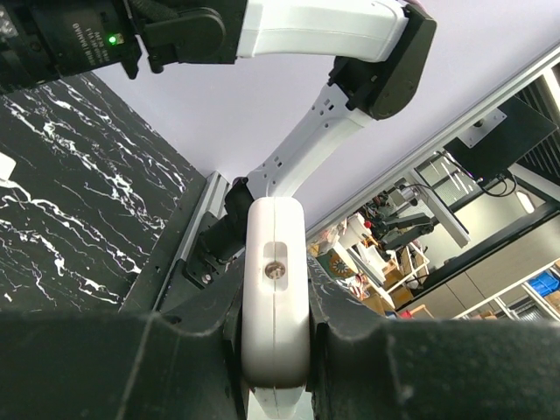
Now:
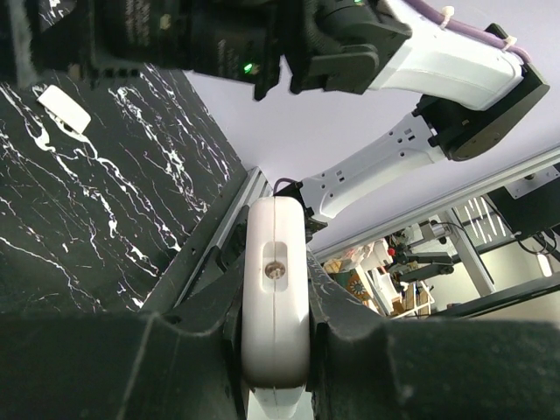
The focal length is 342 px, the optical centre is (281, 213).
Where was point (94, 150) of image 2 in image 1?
[25, 193]
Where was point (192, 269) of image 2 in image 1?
[160, 286]
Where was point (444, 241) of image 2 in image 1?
[415, 203]
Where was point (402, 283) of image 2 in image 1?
[388, 252]
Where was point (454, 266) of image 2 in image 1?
[433, 225]
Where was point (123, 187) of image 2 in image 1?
[66, 223]
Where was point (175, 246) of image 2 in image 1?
[134, 269]
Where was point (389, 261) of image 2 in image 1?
[368, 233]
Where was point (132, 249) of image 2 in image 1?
[86, 282]
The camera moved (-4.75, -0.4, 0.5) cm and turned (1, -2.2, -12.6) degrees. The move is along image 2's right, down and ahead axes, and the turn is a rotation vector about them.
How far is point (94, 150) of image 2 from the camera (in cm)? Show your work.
Same point in image 1: (25, 193)
Lens distortion: small
Without the rotation = (25, 193) rotated by (-1, 2.2, 12.6) degrees = (55, 147)
Shift in x = 55 - 94 = -39 px
Pixels from centre = 55 - 281 = -226 px
Depth = (focal length * move right - pixels from centre * move ahead) / shift = (342 * (-4.75) - (-226) * 0.5) / (-39) = (-1624.5 - (-113)) / (-39) = -1511.5 / (-39) = 38.8 cm
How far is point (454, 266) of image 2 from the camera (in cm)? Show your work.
Same point in image 1: (433, 225)
Lens distortion: small
Without the rotation = (433, 225) rotated by (-1, 2.2, 12.6) degrees = (442, 266)
Shift in x = 442 - 454 = -12 px
Pixels from centre = 442 - 281 = 161 px
Depth = (focal length * move right - pixels from centre * move ahead) / shift = (342 * (-4.75) - 161 * 0.5) / (-12) = (-1624.5 - 80.5) / (-12) = -1705 / (-12) = 142.1 cm
